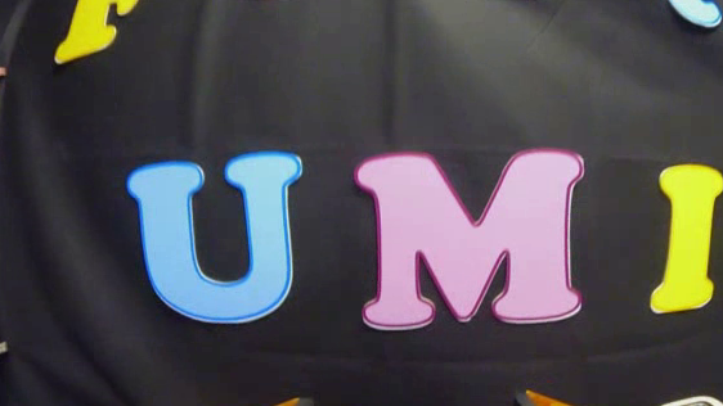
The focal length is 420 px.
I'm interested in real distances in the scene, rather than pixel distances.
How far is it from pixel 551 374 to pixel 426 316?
0.241 meters

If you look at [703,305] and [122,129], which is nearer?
[703,305]

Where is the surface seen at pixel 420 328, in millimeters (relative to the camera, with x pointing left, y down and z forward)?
(-86, 220, 605)

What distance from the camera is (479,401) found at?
0.585 metres

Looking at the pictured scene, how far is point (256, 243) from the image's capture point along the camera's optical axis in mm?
644

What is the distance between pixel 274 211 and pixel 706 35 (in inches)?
35.73

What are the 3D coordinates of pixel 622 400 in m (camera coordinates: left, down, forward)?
(-0.447, 0.402, 0.541)

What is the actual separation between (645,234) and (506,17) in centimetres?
47.5

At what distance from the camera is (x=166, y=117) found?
67.8cm

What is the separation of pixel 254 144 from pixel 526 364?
0.597 metres

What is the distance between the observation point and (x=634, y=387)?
0.538 metres

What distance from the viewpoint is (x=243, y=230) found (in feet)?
2.142

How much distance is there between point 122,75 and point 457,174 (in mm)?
683

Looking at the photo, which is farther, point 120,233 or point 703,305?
point 120,233

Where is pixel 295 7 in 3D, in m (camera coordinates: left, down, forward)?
(0.127, -0.393, 0.645)

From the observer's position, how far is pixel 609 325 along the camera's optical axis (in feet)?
1.819

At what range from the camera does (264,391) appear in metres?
0.645

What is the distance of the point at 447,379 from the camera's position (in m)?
0.596

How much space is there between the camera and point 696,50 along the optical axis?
1.772 feet

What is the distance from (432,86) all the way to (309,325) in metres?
0.472
